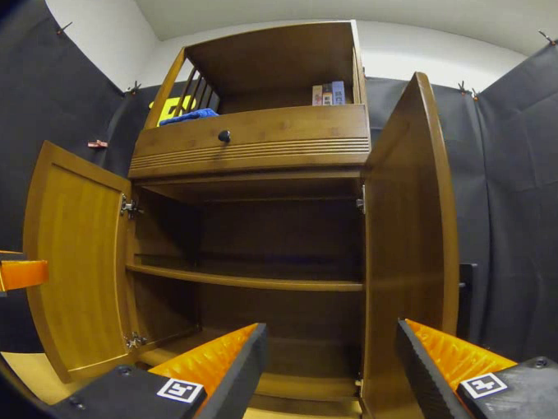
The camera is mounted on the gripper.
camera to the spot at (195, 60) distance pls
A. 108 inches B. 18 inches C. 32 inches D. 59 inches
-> C. 32 inches
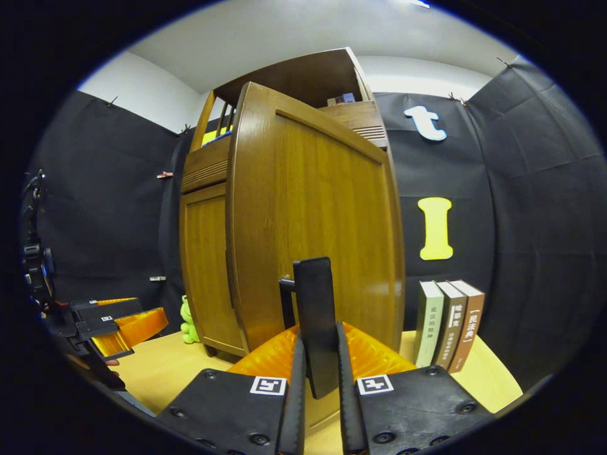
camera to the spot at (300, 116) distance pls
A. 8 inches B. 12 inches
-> A. 8 inches
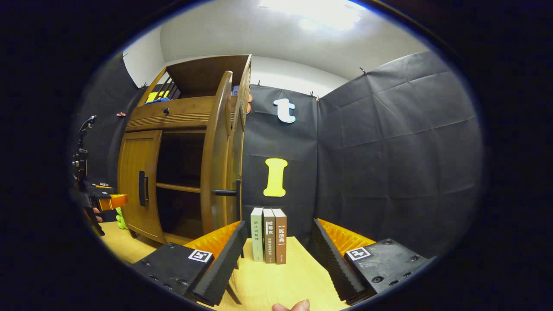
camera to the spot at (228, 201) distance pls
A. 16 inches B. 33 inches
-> A. 16 inches
